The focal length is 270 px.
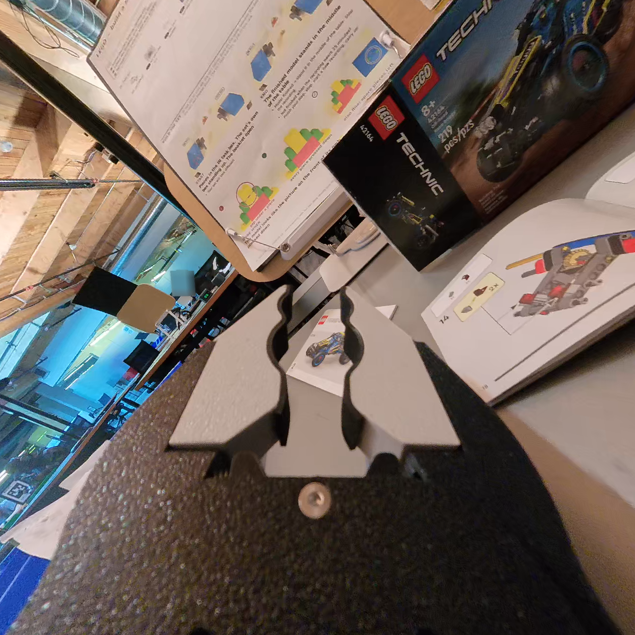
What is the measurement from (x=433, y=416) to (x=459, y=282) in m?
0.164

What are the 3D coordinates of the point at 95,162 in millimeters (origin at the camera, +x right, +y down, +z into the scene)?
(-3740, -2608, 4493)

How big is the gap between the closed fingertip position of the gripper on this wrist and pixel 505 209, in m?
0.202

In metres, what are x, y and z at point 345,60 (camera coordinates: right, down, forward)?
(0.031, -0.280, 0.291)

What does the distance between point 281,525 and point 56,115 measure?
519.6 cm

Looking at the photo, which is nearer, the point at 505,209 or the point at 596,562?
the point at 596,562

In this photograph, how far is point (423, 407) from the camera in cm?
7.2

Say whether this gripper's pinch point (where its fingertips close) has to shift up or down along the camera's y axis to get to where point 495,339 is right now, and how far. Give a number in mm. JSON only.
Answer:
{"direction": "down", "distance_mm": 27}

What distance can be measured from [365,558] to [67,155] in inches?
228.25

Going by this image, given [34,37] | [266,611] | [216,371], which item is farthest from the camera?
[34,37]

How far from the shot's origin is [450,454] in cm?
6.2

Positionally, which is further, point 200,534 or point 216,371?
point 216,371

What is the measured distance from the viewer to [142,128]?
1.220ft

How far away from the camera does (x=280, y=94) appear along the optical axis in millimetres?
314

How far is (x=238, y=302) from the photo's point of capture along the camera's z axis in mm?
2519

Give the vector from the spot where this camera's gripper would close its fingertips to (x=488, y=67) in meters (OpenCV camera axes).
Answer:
(0.119, -0.159, 0.032)

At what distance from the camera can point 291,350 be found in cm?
39.7

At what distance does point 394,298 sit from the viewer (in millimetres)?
279

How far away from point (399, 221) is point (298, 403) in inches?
8.20

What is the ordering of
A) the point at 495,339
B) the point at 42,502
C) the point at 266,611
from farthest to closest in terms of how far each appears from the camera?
the point at 42,502 → the point at 495,339 → the point at 266,611

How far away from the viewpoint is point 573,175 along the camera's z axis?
0.201 metres

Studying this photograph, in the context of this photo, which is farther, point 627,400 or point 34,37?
point 34,37

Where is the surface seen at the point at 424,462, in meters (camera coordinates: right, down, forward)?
(0.024, 0.033, 0.060)

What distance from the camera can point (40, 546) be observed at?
316mm

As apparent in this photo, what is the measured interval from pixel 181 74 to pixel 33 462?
4.764 metres

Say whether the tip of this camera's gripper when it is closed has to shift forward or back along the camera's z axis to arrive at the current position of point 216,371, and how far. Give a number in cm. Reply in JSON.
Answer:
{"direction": "back", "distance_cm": 7.0}
